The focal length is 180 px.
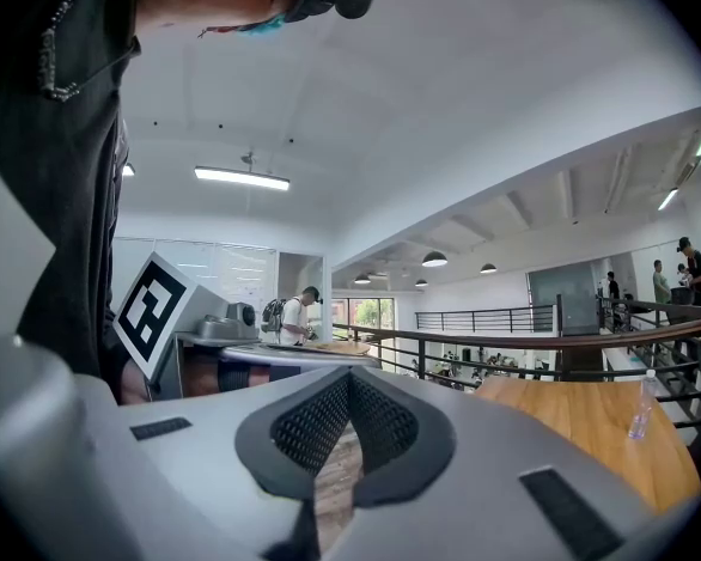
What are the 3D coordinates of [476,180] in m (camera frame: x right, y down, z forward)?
(1.050, -0.841, 1.206)

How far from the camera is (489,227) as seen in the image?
15.662 feet

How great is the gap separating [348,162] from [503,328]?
22.901ft

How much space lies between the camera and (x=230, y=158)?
7.784ft

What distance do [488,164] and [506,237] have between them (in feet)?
19.57

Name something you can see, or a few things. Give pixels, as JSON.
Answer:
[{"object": "table", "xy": [603, 447]}, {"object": "clear bottle", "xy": [641, 421]}]

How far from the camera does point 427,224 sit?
5.950 ft

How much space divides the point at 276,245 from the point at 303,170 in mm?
1447

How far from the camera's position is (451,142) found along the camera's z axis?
1.40 meters

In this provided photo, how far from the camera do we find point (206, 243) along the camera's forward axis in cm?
258.6

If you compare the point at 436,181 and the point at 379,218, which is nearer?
the point at 436,181

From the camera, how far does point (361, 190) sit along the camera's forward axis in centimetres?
288.6

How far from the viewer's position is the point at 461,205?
55.33 inches

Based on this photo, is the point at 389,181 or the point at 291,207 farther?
the point at 291,207

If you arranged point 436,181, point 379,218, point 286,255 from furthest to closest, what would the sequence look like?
1. point 286,255
2. point 379,218
3. point 436,181

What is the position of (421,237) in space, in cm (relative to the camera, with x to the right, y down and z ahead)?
(232.8, -141.4, 558.8)

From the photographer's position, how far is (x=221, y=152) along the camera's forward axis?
222.3cm

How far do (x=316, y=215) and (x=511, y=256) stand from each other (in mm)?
6457
